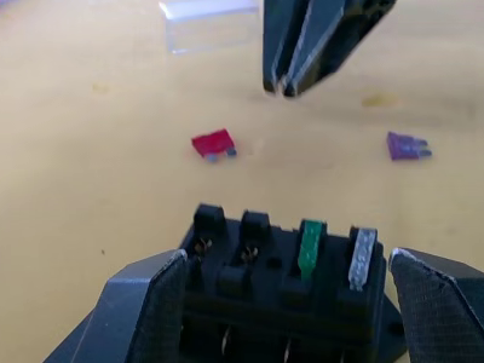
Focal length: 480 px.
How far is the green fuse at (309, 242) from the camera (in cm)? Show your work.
Real span ≈ 1.8 cm
Opposite edges: (303, 278), (314, 221)
Span in the image = √((314 − 303)² + (278 − 221)²) = 58 px
Distance = focal length × real span / span in the image = 480 × 1.8 / 58 = 14.9 cm
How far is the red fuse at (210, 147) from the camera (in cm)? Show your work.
Real span ≈ 1.8 cm
Opposite edges: (198, 151), (233, 141)
Span in the image = √((233 − 198)² + (151 − 141)²) = 36 px
Distance = focal length × real span / span in the image = 480 × 1.8 / 36 = 24.0 cm
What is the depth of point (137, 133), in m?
0.253
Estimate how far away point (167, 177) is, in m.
0.223
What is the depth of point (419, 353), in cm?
8.7
